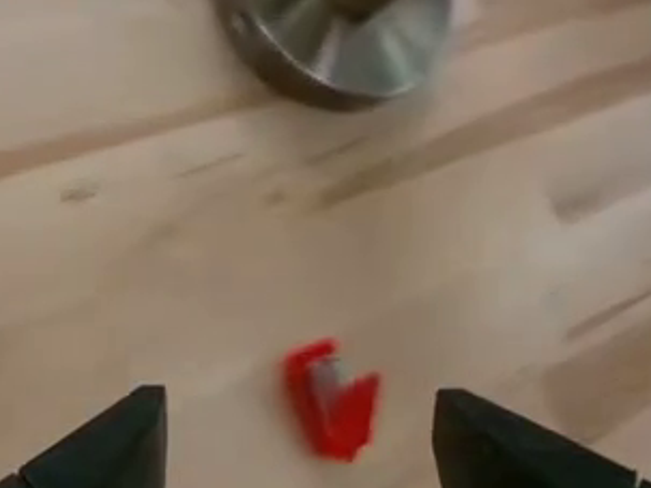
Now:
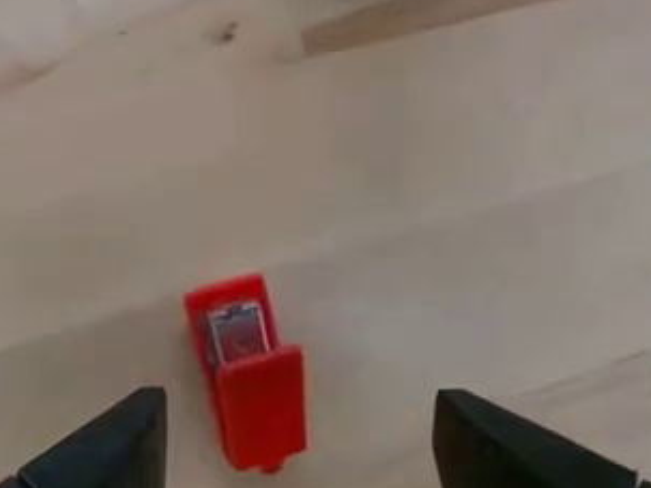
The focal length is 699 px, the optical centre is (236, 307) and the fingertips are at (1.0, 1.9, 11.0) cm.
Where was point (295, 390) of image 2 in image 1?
[368, 404]
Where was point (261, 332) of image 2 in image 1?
[336, 372]
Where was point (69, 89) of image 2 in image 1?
[196, 238]
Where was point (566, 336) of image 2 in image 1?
[487, 360]
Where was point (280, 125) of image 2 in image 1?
[315, 249]
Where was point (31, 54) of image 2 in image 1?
[167, 218]
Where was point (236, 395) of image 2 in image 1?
[332, 412]
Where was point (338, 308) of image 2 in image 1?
[366, 356]
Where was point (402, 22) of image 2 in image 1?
[370, 184]
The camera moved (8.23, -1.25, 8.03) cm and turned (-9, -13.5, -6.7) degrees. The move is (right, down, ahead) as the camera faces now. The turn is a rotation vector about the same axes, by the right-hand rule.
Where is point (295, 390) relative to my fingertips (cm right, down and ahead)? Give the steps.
Same point in image 1: (368, 404)
Lens distortion: small
Without the rotation = (368, 404) rotated by (9, 13.5, 6.7) degrees = (540, 322)
Shift in x = 540 - 295 = 245 px
Pixels from centre = 540 - 236 = 304 px
Depth = (focal length * move right - pixels from centre * move ahead) / shift = (699 * 8.23 - 304 * 8.03) / 245 = (5752.77 - 2441.12) / 245 = 3311.65 / 245 = 13.5 cm
Right of the camera = (x - centre x) * depth / focal length = (295 - 236) * 13.5 / 699 = 1.1 cm
Down from the camera = (y - centre y) * depth / focal length = (390 - 307) * 13.5 / 699 = 1.6 cm
Offset = (right, down, depth) - fingertips = (1.1, 1.6, 13.5) - (1.0, 1.9, 11.0) = (0.1, -0.3, 2.5) cm
Between the fingers? no
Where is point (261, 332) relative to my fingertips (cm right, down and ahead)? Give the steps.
Same point in image 1: (336, 372)
Lens distortion: small
Without the rotation = (336, 372) rotated by (9, 13.5, 6.7) degrees = (510, 284)
Shift in x = 510 - 261 = 249 px
Pixels from centre = 510 - 236 = 274 px
Depth = (focal length * move right - pixels from centre * move ahead) / shift = (699 * 8.23 - 274 * 8.03) / 249 = (5752.77 - 2200.22) / 249 = 3552.55 / 249 = 14.3 cm
Right of the camera = (x - centre x) * depth / focal length = (261 - 236) * 14.3 / 699 = 0.5 cm
Down from the camera = (y - centre y) * depth / focal length = (332 - 307) * 14.3 / 699 = 0.5 cm
Offset = (right, down, depth) - fingertips = (0.5, 0.5, 14.3) - (1.0, 1.9, 11.0) = (-0.5, -1.4, 3.3) cm
Between the fingers? no
